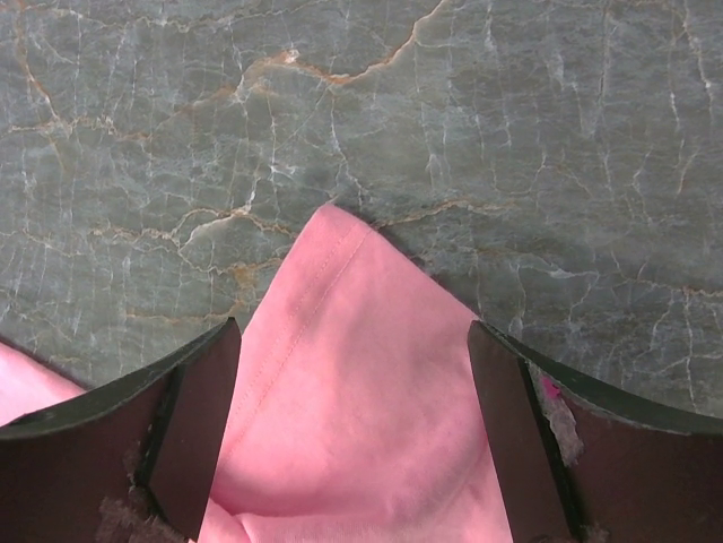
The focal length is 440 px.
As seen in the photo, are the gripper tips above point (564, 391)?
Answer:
yes
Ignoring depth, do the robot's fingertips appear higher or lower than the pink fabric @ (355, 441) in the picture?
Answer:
higher
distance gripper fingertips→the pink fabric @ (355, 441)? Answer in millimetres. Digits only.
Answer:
46
